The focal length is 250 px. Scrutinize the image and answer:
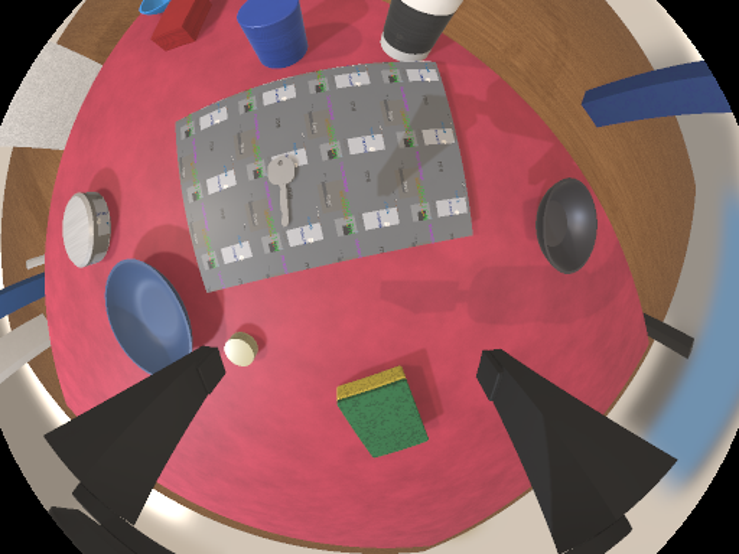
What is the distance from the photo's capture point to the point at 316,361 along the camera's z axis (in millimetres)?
228

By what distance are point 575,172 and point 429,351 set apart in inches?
10.75

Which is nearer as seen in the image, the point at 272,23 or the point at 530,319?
the point at 272,23

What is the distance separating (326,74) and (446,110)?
0.100m

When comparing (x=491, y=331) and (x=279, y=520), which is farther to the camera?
(x=279, y=520)

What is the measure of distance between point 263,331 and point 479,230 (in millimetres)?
222

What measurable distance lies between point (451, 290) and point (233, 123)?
0.239 meters

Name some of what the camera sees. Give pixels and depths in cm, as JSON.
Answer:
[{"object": "sponge", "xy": [383, 411], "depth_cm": 21.9}, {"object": "key", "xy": [282, 179], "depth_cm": 16.3}, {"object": "cylinder", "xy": [274, 31], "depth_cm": 10.2}, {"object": "bottle", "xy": [414, 26], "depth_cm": 11.2}, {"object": "book", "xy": [345, 168], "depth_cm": 16.9}, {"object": "bowl", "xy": [147, 315], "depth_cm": 19.3}]

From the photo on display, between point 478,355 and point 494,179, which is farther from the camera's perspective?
point 478,355

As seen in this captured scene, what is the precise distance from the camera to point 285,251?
180mm

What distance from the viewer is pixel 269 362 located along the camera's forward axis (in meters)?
0.224

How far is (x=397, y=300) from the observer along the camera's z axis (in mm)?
220

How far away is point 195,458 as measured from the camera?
26.1cm

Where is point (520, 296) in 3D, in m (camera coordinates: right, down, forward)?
(0.163, 0.021, 0.235)

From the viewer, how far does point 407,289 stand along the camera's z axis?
218 mm

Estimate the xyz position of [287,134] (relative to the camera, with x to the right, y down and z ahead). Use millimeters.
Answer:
(-61, -106, 157)

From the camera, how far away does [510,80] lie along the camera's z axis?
91.4cm

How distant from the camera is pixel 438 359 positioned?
242 mm
